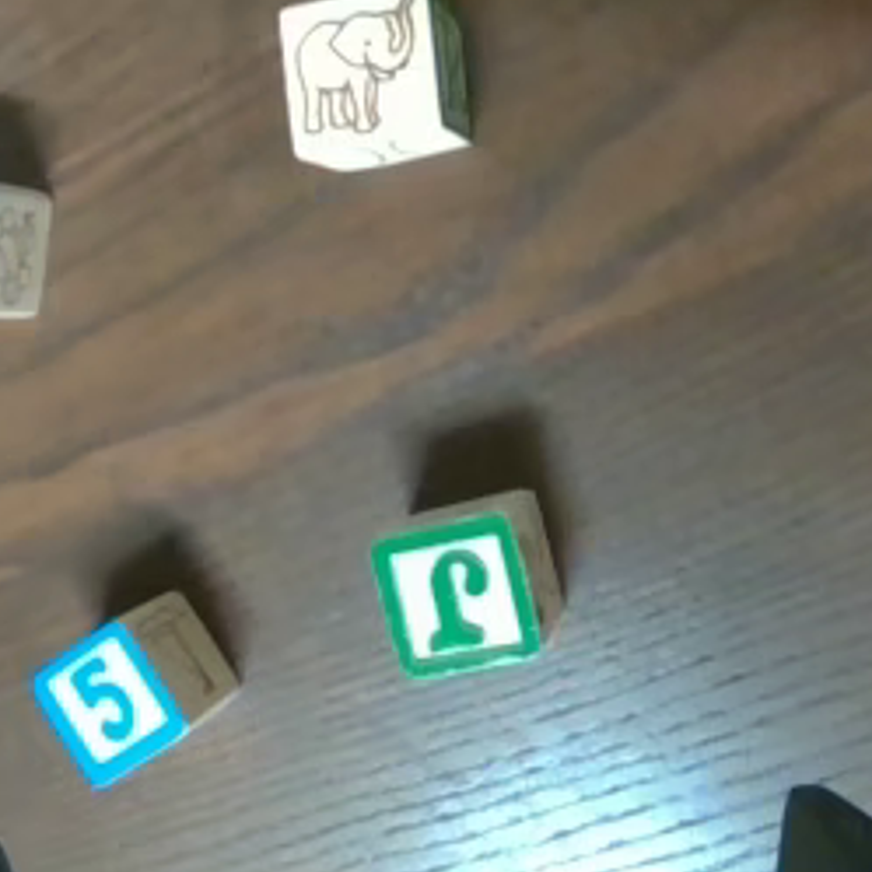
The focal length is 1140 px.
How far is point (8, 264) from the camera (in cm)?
26.5
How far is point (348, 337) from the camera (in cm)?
25.8
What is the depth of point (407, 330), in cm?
25.4
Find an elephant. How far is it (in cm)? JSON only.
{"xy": [351, 57], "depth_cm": 21.9}
